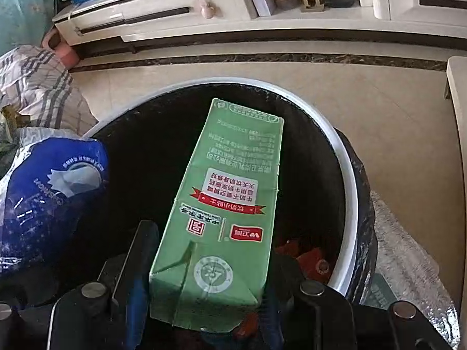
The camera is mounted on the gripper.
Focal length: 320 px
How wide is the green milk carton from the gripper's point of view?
1.3 in.
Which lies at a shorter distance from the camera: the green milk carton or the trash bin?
The green milk carton.
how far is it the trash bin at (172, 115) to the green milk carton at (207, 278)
6.2 in.
